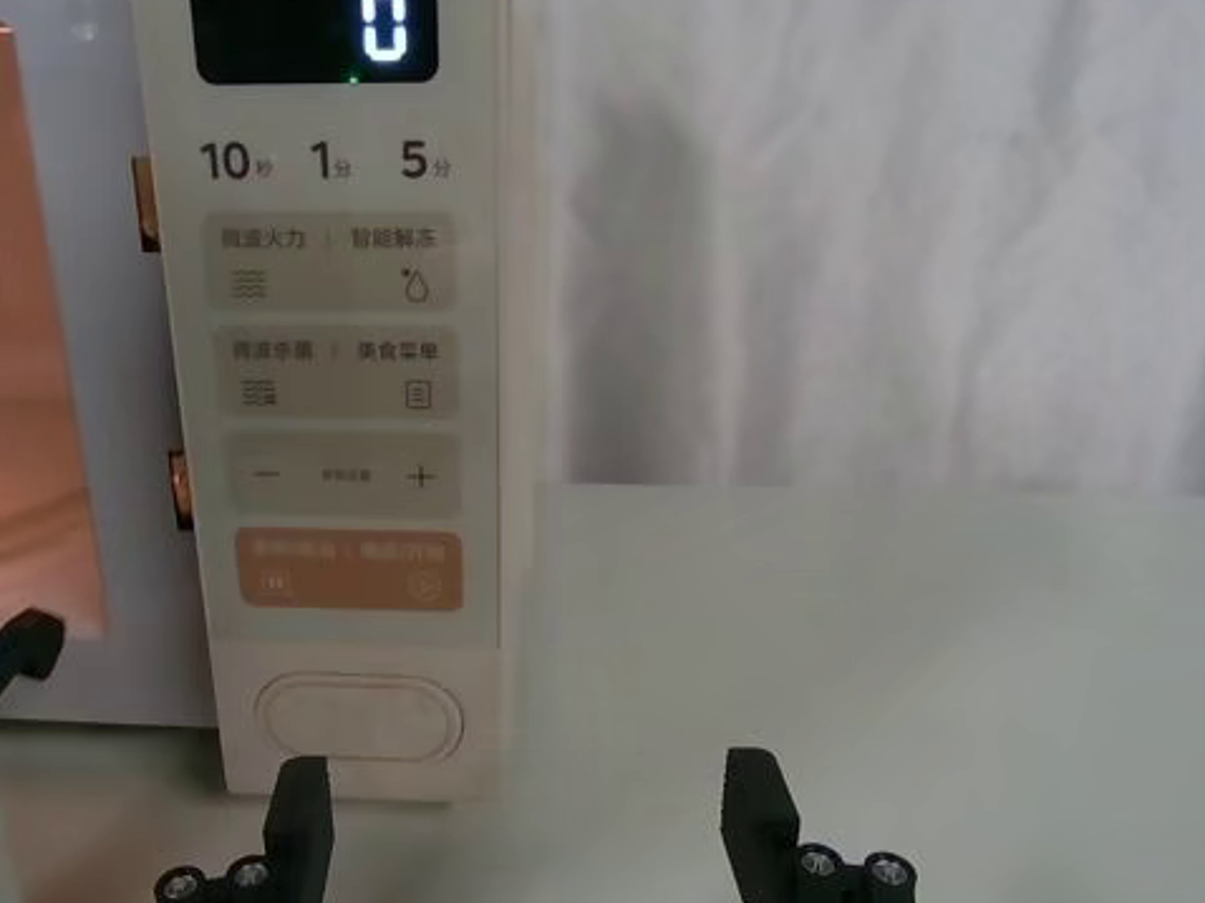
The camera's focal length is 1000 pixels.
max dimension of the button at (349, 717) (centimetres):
5.7
